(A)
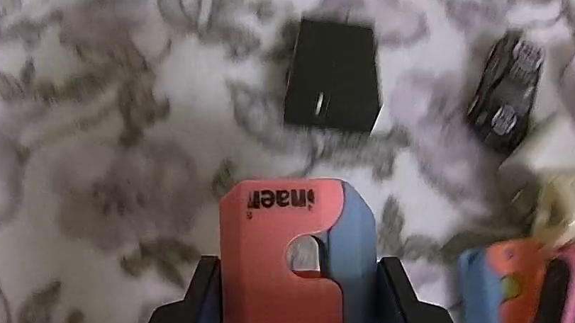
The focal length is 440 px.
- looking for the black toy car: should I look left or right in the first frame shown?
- Right.
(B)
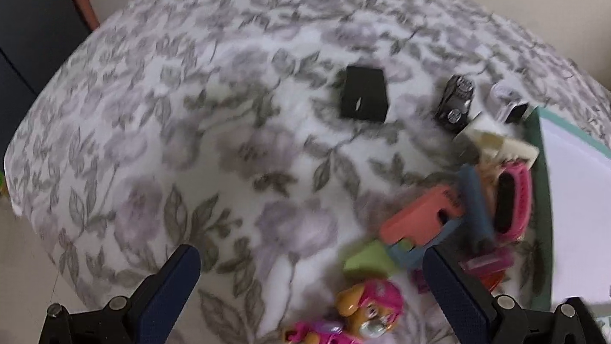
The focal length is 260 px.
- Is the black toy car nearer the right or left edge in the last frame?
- Right.
